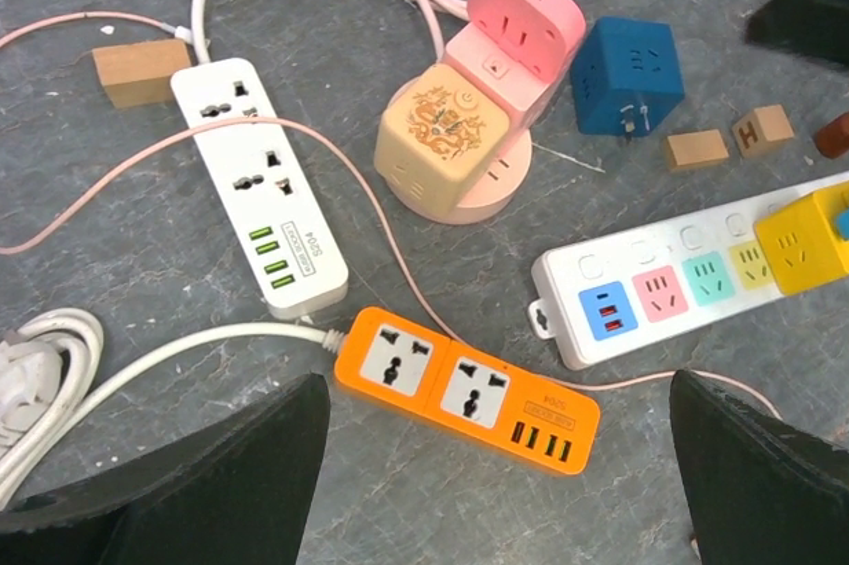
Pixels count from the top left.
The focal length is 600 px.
Input: Compared with the orange socket strip @ (412, 370), does the yellow adapter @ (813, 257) have more room between it and the photo's top edge?
a. yes
b. no
Output: b
Input: Which is nearer the left edge of the frame, the orange socket strip @ (412, 370) or the yellow adapter?
a. the yellow adapter
b. the orange socket strip
Output: b
Input: In the camera image, the yellow adapter is present on which side of the white socket strip @ (639, 285): right or left?
a. right
b. left
Output: a
Input: If this photo were flipped horizontally, which side of the white socket strip @ (639, 285) would the orange socket strip @ (412, 370) appear on, right or left?
a. right
b. left
Output: a
Input: If this picture were rotated 90 degrees clockwise, which of the orange socket strip @ (412, 370) or the white socket strip @ (639, 285) would be further left?
a. the white socket strip
b. the orange socket strip
Output: b
